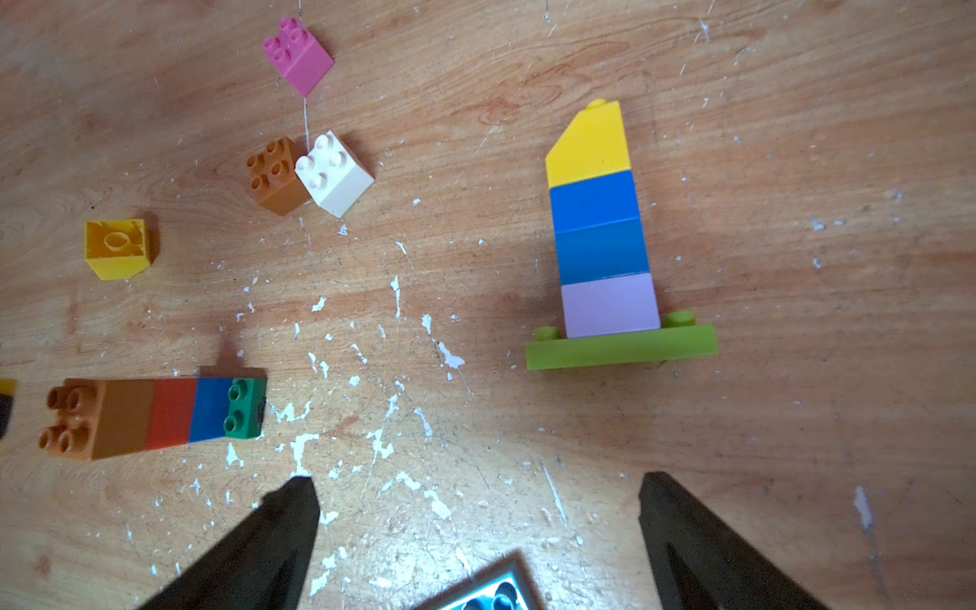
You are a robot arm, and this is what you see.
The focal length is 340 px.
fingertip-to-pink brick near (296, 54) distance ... 266 millimeters.
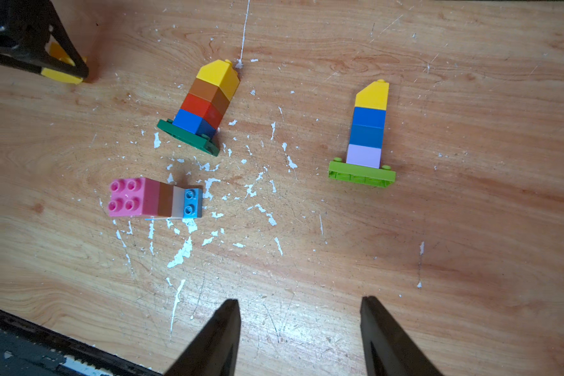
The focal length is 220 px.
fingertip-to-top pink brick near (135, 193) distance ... 181 millimeters.
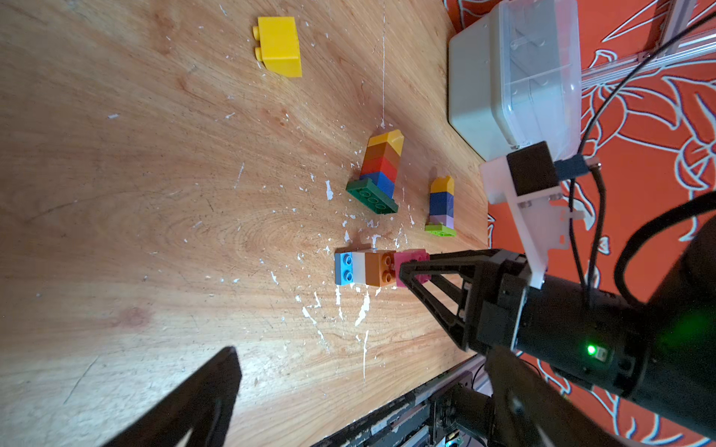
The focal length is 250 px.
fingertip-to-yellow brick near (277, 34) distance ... 229 millimeters.
